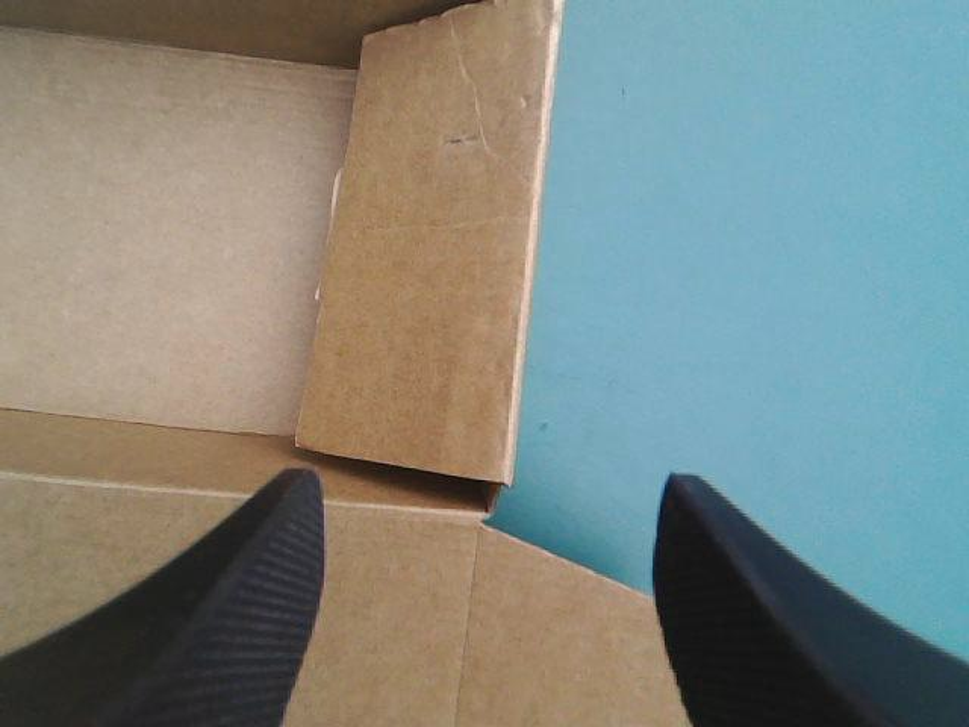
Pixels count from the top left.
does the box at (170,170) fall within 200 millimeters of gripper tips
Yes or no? no
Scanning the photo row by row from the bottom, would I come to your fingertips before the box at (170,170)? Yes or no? yes
